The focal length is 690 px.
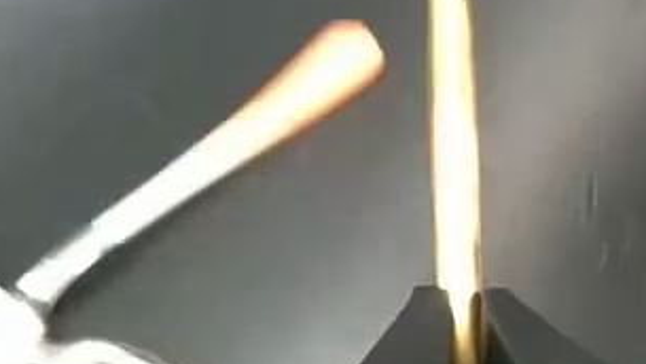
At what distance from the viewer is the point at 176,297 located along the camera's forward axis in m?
0.212

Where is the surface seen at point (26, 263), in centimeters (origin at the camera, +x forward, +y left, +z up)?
(22.3, 9.1, -2.6)

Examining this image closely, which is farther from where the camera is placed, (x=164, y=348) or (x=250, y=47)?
(x=250, y=47)

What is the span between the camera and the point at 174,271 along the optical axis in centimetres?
21.7

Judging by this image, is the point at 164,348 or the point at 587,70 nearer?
the point at 164,348

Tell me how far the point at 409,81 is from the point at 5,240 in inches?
5.60

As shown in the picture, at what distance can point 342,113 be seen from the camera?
23.9 cm

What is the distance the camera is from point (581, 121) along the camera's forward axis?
0.228 metres

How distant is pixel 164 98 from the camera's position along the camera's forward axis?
0.818ft

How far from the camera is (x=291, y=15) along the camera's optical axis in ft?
0.863

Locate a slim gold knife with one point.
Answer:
[450, 70]

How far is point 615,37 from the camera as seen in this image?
244 millimetres

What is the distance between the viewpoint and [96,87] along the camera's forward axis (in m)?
0.255

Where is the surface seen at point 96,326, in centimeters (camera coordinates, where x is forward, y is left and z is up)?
(21.0, 6.6, -4.3)

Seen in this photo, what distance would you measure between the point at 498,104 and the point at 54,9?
0.564 feet

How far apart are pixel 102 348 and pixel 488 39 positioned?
0.542ft

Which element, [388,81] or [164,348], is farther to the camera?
[388,81]

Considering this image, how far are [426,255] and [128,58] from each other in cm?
13.2
